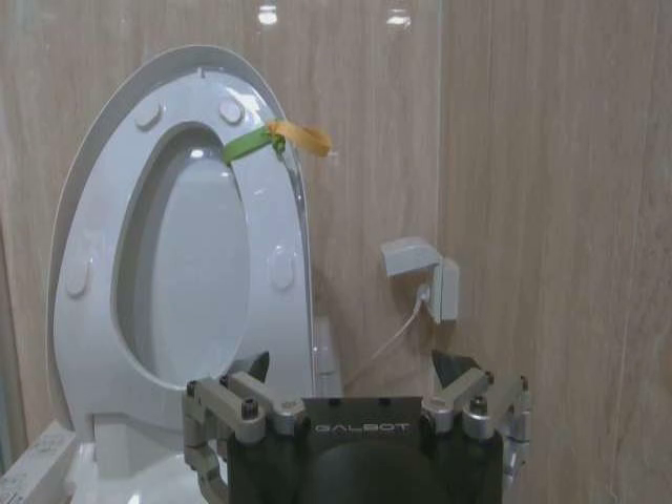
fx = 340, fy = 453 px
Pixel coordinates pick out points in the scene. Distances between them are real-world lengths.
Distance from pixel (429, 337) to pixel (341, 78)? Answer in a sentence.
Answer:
The 3D distance between pixel (341, 78) and pixel (429, 337) comes to 492 mm.
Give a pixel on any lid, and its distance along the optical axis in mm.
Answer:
(184, 227), 548 mm
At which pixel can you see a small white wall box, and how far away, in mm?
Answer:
(449, 290), 727 mm
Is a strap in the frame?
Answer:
Yes.
